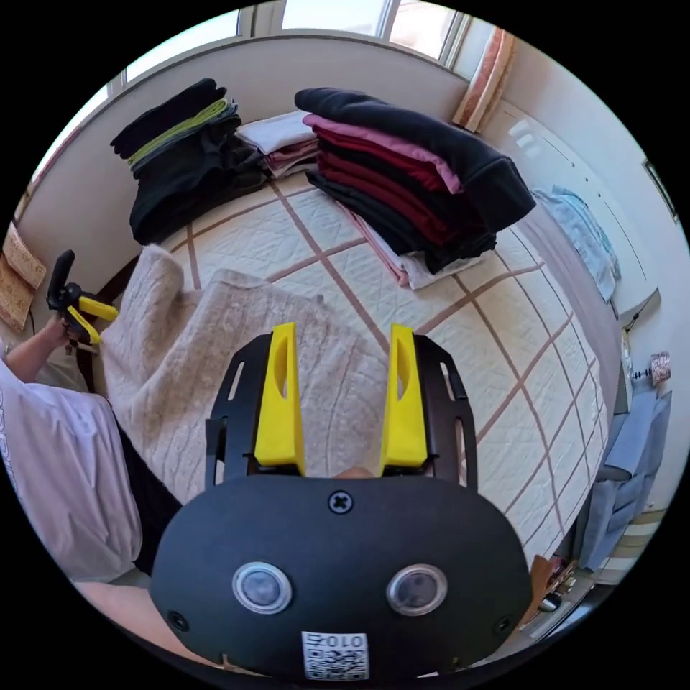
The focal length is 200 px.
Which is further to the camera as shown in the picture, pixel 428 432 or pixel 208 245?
pixel 208 245

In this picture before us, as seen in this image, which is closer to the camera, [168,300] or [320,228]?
[168,300]

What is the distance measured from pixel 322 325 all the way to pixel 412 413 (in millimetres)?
189

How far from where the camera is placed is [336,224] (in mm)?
315

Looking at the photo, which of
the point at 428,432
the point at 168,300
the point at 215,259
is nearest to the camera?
the point at 428,432

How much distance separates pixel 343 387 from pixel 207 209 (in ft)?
1.409

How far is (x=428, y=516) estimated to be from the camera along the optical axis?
0.041 metres

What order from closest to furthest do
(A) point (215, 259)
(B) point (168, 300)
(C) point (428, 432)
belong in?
(C) point (428, 432), (B) point (168, 300), (A) point (215, 259)

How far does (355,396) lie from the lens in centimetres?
23.0

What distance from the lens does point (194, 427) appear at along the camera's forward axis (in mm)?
200

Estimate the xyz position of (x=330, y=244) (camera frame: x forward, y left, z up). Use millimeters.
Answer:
(299, 25, 173)

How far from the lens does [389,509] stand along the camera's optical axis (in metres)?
0.043

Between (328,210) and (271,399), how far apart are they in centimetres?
37.5

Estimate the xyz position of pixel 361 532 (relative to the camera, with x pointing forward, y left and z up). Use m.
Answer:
(0.039, -0.004, -0.046)

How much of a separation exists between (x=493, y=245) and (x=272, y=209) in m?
0.445

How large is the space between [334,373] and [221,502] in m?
0.190

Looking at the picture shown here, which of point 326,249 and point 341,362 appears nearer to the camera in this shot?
point 341,362

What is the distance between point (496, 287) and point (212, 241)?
1.769 ft

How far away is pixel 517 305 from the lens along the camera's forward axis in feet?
1.081

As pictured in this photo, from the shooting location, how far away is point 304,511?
43mm

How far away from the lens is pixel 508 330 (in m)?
0.302

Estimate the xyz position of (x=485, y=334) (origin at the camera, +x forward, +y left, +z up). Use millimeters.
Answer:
(286, -230, 29)

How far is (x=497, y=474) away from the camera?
0.751 ft
